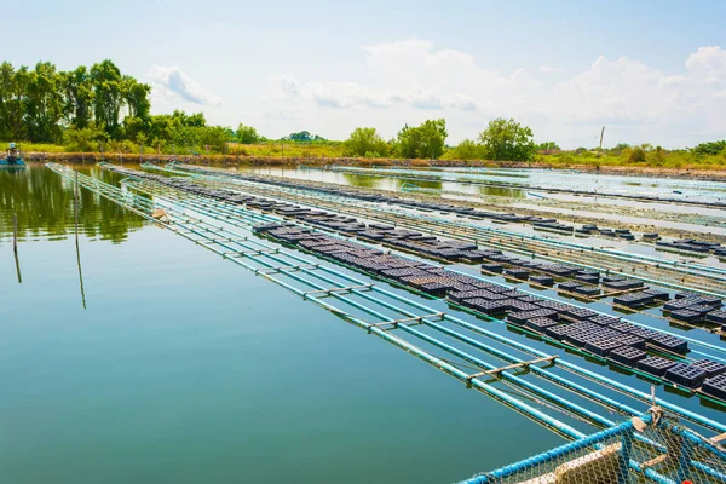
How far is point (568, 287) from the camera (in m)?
8.887
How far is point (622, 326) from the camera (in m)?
6.719
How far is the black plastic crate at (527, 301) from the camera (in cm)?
779.7
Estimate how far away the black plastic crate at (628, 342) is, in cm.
626.6
